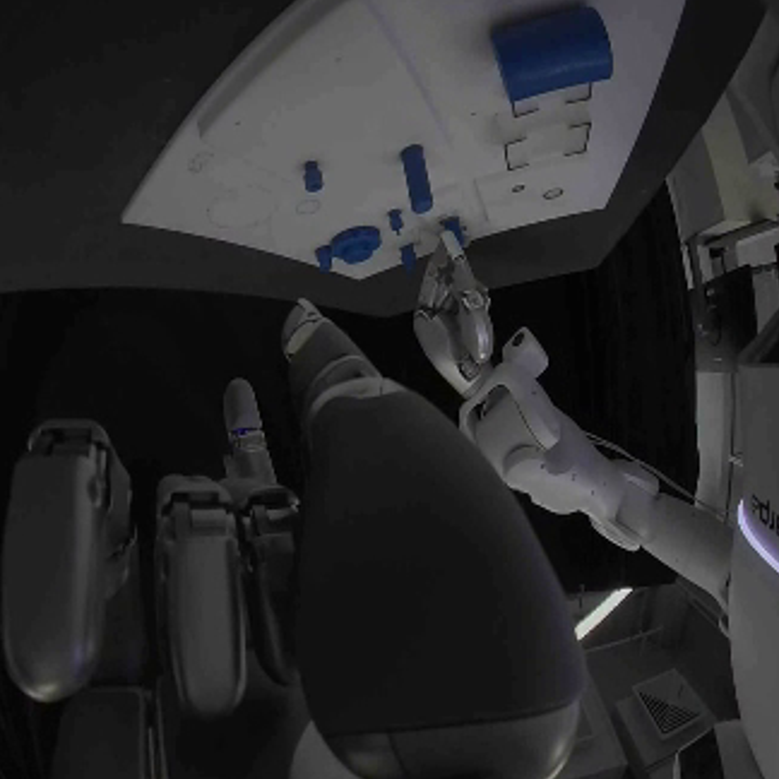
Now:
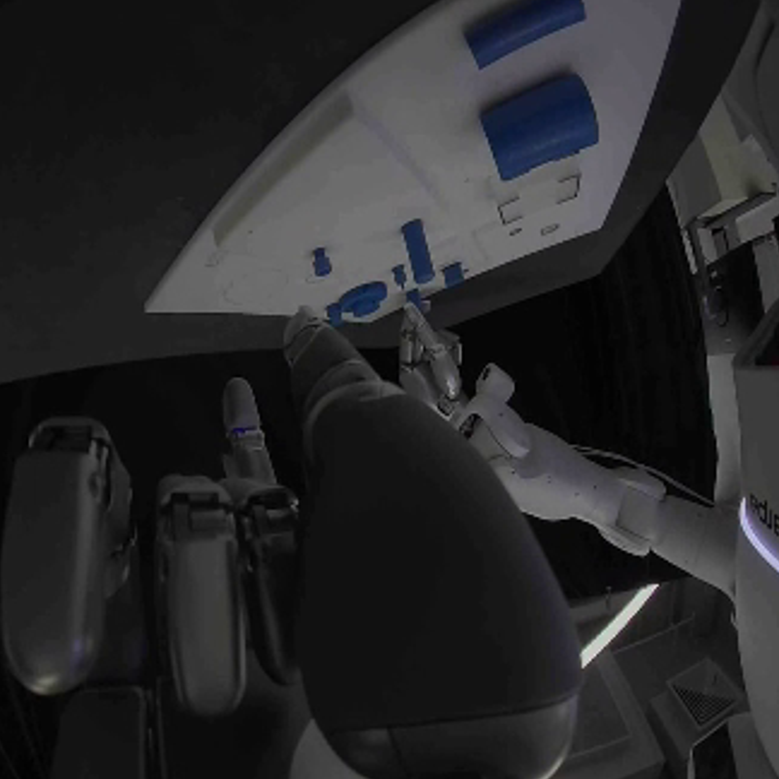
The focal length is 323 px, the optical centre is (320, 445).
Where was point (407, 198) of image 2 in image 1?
[409, 115]
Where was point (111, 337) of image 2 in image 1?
[86, 253]
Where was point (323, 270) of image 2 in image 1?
[314, 185]
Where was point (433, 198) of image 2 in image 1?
[437, 123]
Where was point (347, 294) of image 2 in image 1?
[339, 236]
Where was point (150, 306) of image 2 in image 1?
[128, 215]
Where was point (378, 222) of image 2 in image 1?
[377, 140]
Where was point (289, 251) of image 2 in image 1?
[279, 161]
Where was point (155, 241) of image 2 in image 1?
[136, 134]
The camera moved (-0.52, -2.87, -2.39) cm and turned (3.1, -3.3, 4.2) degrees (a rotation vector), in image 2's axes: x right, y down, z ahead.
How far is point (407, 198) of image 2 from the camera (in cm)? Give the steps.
In image 1: (409, 115)
Lens distortion: too large to triangulate
Estimated depth: about 18.6 cm
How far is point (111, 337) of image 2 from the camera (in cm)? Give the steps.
In image 1: (86, 253)
Lens distortion: too large to triangulate
Estimated depth: about 28.2 cm
